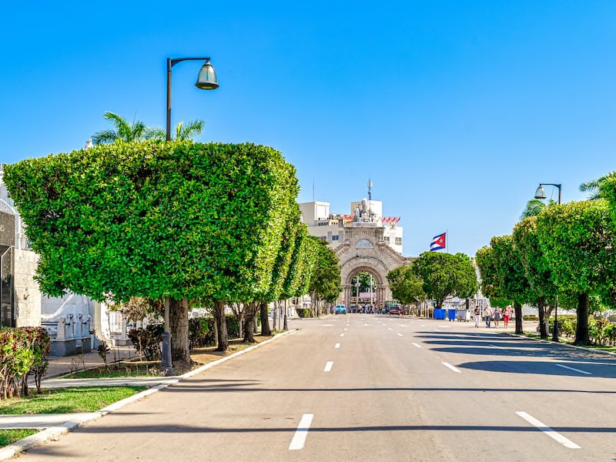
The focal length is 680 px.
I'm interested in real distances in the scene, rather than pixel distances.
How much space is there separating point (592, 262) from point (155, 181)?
19106 mm

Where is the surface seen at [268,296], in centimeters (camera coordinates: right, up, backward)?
(-149, -247, -2564)

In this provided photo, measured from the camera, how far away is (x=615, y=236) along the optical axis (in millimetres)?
27436

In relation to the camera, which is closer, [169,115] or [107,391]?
[107,391]

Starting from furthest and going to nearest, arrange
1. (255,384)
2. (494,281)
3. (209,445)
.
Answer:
(494,281) > (255,384) > (209,445)

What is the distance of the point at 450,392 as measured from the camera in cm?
1429

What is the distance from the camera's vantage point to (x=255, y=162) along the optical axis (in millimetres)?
18170

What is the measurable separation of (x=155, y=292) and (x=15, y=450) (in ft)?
29.7

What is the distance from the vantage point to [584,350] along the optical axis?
97.9 ft

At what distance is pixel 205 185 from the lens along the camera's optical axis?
1779cm

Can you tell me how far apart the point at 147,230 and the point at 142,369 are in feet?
15.1

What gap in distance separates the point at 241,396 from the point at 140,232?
5.50 meters

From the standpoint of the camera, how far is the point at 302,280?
40218 mm

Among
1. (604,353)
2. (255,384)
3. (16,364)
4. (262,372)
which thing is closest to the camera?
(16,364)

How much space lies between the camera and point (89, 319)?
27880 millimetres

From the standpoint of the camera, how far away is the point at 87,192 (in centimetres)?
1709

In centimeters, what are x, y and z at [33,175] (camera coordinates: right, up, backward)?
(-685, 139, -1707)

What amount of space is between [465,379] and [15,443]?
36.0 feet

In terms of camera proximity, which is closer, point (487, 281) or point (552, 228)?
point (552, 228)

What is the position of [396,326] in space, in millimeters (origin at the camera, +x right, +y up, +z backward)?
(6738, -7327, -52320)

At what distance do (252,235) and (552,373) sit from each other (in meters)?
9.12

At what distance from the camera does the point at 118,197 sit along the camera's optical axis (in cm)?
1714

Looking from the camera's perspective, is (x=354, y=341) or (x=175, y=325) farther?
(x=354, y=341)
